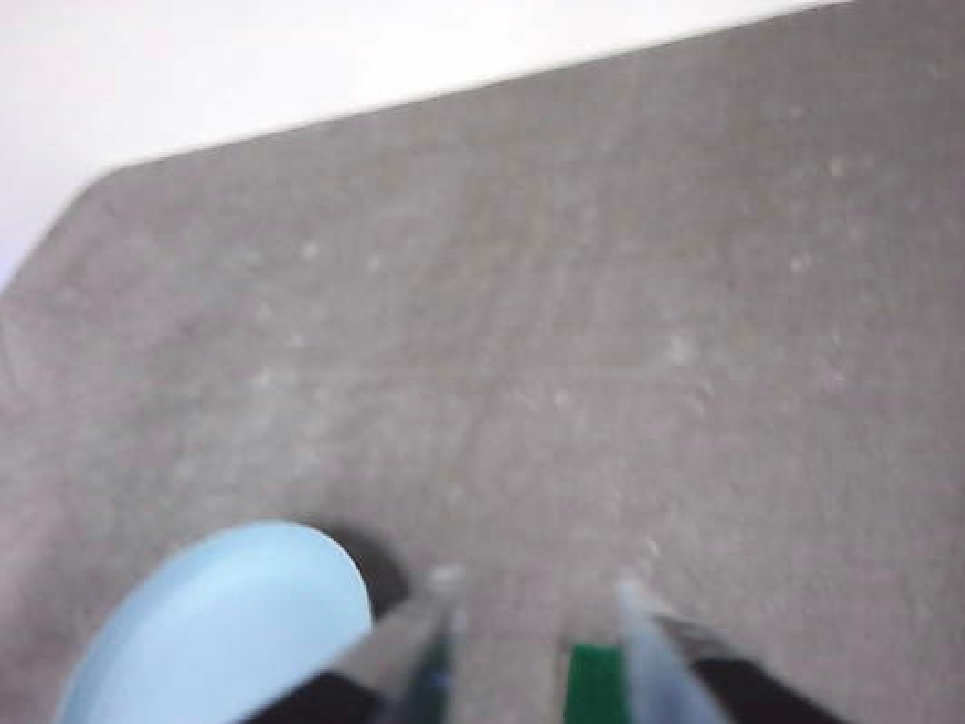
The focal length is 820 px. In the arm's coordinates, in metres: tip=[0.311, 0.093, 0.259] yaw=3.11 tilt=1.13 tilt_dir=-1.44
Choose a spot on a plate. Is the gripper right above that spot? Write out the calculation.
Plate: at (216, 631)
Spot straight below the gripper: below the picture
Error right in the picture ~ -0.279 m
Error up in the picture ~ 0.165 m
Picture right, in the arm's axes = (cos(yaw), sin(yaw)) = (cos(3.11), sin(3.11)) = (-1.000, 0.032)
Picture up, in the arm's axes = (-sin(yaw), cos(yaw)) = (-0.032, -1.000)
Move = error right * picture right + error up * picture up = -0.279 * (-1.000, 0.032) + 0.165 * (-0.032, -1.000) = (0.274, -0.174) m
Goal = tip + move = (0.311, 0.093) + (0.274, -0.174) = (0.585, -0.081) m
Distance to move = sqrt(0.274**2 + (-0.174)**2) = 0.325 m
Lined up (within 0.02 m)? 0.325 >= 0.02, so no
